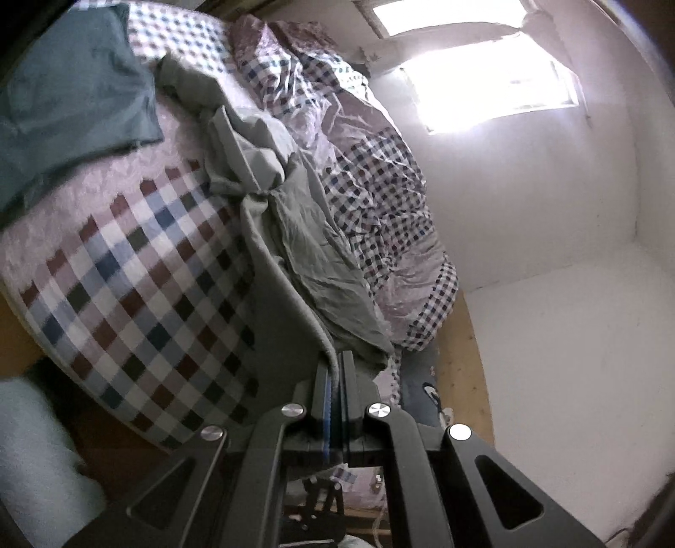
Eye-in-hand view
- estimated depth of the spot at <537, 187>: 1189 millimeters
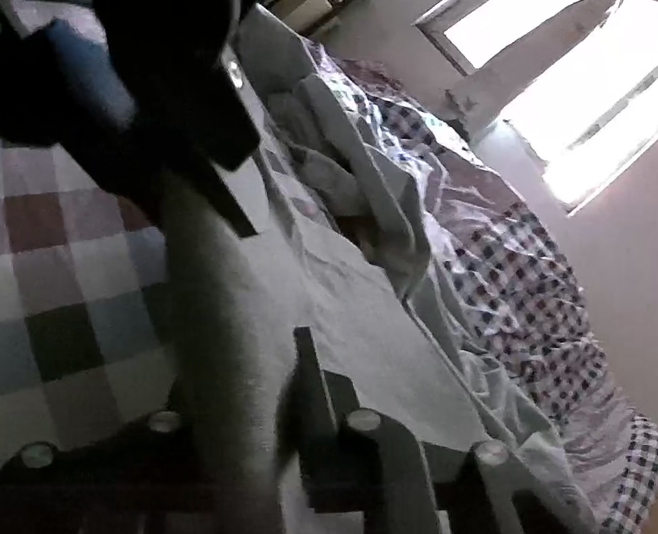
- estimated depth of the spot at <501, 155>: 1417 millimeters
